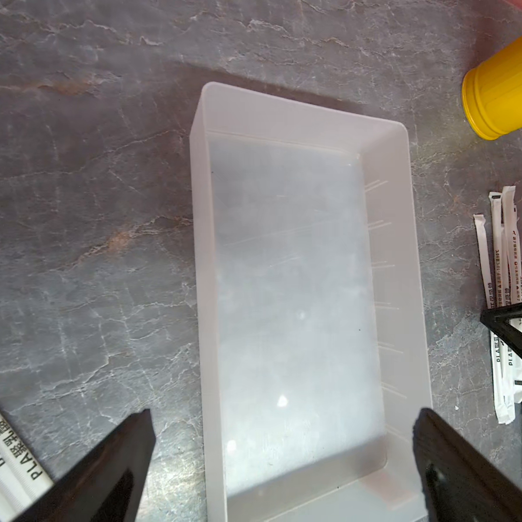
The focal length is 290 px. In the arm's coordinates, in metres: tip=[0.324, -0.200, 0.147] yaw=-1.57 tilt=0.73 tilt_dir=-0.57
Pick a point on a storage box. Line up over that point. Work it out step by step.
Storage box: at (314, 363)
Going straight down, the gripper lands at: (206, 358)
Gap right in the image ≈ 0.094 m
Gap up in the image ≈ -0.014 m
Image right, in the arm's axes = (cos(yaw), sin(yaw)) = (cos(-1.57), sin(-1.57)) = (0.001, -1.000)
Image up, in the arm's axes = (-sin(yaw), cos(yaw)) = (1.000, 0.001)
Move = gap right · image right + gap up · image up = 0.094 · (0.001, -1.000) + (-0.014) · (1.000, 0.001) = (-0.014, -0.094) m
New position = tip + move = (0.324, -0.200) + (-0.014, -0.094) = (0.310, -0.294) m
Distance to move = √((-0.014)² + (-0.094)²) = 0.095 m
Lined up before moving (within 0.02 m)? 0.095 ≥ 0.02, so no
